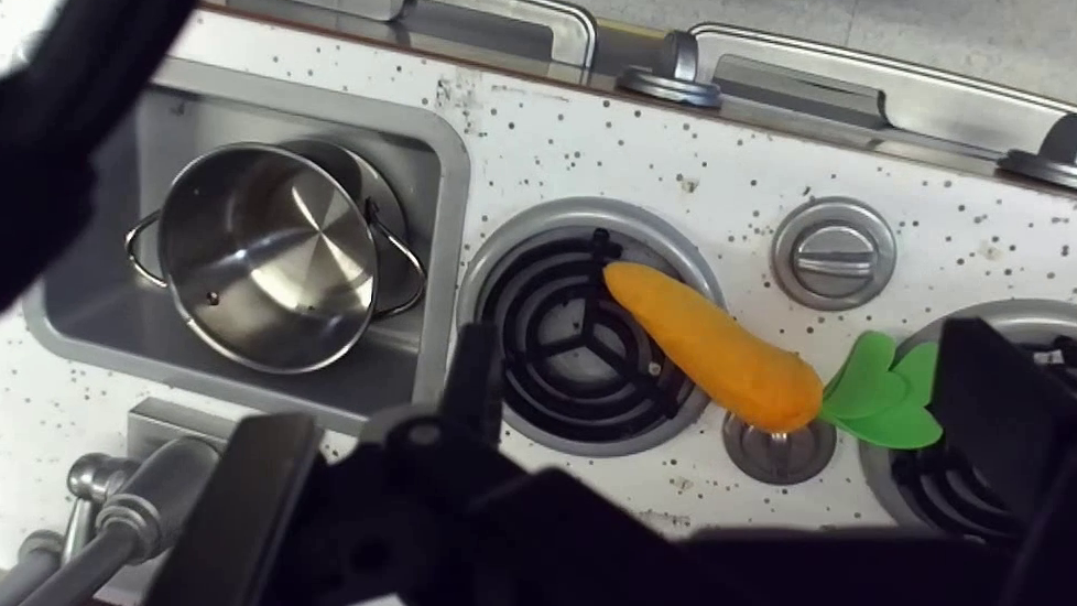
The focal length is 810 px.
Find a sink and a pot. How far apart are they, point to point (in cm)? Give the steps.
Sink: at (449, 247), depth ≈ 40.7 cm
Pot: at (269, 261), depth ≈ 46.5 cm
Gap across the image ≈ 11.4 cm
Depth gap = 46.5 − 40.7 = 5.8 cm
Straight-line distance = √(gap across the image² + depth gap²) = √(11.4² + 5.8²) = 12.8 cm
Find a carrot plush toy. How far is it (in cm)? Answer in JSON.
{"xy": [715, 346], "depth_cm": 35.0}
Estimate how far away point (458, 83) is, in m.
0.39
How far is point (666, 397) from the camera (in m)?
0.40
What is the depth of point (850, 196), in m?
0.36
